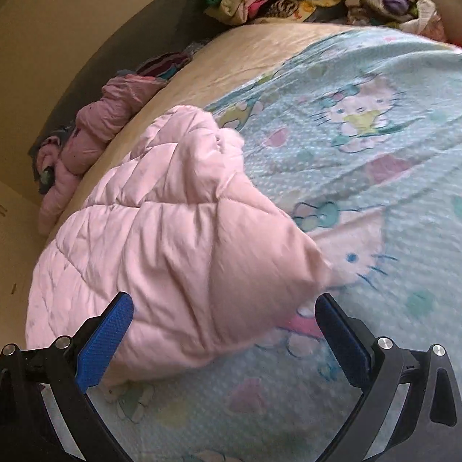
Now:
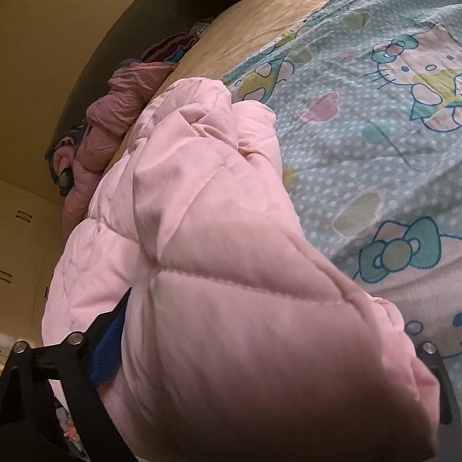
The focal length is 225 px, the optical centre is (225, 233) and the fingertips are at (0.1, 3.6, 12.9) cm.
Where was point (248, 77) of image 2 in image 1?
[230, 109]
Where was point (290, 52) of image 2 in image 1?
[263, 93]
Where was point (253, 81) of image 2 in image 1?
[232, 112]
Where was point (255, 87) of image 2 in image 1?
[233, 118]
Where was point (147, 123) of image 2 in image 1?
[154, 137]
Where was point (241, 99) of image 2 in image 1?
[222, 126]
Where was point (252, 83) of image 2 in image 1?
[231, 114]
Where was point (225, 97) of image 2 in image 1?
[216, 125]
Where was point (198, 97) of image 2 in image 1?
[203, 124]
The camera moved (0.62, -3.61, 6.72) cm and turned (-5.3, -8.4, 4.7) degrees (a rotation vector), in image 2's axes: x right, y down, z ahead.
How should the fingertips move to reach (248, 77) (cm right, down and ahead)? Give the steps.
In image 1: (230, 109)
Lens distortion: too large to triangulate
Depth by eye ≈ 20.4 cm
Right of the camera ≈ 2.6 cm
Down from the camera ≈ -17.4 cm
From the fingertips = (right, down, depth) − fingertips = (2.6, -17.4, 20.4) − (0.1, 3.6, 12.9) = (2.5, -21.0, 7.5) cm
Would closing now pinch that exact spot? no
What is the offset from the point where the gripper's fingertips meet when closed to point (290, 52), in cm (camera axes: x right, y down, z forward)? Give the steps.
In image 1: (263, 93)
Lens distortion: too large to triangulate
Depth by eye ≈ 16.5 cm
Right of the camera ≈ 6.6 cm
Down from the camera ≈ -18.4 cm
From the fingertips = (right, down, depth) − fingertips = (6.6, -18.4, 16.5) − (0.1, 3.6, 12.9) = (6.5, -22.0, 3.6) cm
Would closing now pinch that exact spot? no
